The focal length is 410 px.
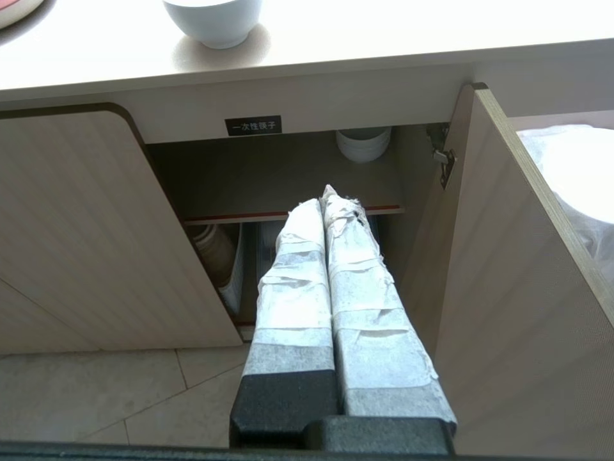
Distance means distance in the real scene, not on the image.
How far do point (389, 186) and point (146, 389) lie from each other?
0.86 m

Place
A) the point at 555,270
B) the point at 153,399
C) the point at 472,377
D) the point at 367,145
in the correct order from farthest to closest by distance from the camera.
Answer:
1. the point at 153,399
2. the point at 367,145
3. the point at 472,377
4. the point at 555,270

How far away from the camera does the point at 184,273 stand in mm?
765

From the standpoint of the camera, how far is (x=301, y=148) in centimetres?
91.7

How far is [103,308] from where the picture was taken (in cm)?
89.4

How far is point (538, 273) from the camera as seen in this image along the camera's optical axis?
36.9cm

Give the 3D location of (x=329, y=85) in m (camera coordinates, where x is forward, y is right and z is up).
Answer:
(0.440, 0.024, 0.154)

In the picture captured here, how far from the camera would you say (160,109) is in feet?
1.51

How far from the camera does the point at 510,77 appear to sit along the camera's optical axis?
44.4cm

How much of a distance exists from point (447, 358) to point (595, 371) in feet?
1.14

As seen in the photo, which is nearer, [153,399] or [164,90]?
[164,90]

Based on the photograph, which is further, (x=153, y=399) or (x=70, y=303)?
(x=153, y=399)

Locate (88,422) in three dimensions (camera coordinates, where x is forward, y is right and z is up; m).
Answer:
(1.082, -0.595, -0.521)

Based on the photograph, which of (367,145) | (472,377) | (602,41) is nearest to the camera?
(602,41)

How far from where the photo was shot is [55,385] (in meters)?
1.13

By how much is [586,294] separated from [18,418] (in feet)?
4.46

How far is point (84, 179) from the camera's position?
53.7cm

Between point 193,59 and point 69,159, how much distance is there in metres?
0.21

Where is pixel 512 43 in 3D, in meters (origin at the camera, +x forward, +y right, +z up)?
(0.415, 0.203, 0.185)

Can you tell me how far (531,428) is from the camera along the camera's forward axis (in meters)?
0.42

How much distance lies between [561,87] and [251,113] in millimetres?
346

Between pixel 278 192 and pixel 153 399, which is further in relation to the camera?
pixel 153 399

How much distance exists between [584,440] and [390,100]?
364 mm
